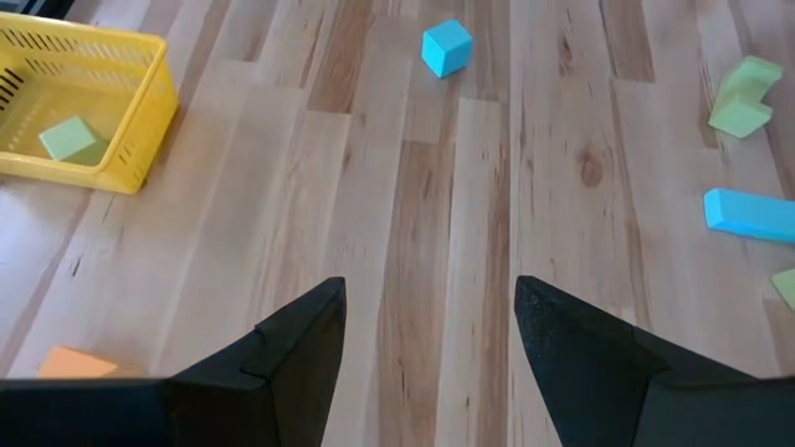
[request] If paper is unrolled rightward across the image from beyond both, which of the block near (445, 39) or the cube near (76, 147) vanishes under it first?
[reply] the cube
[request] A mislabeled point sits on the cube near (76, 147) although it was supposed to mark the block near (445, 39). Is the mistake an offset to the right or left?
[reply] left
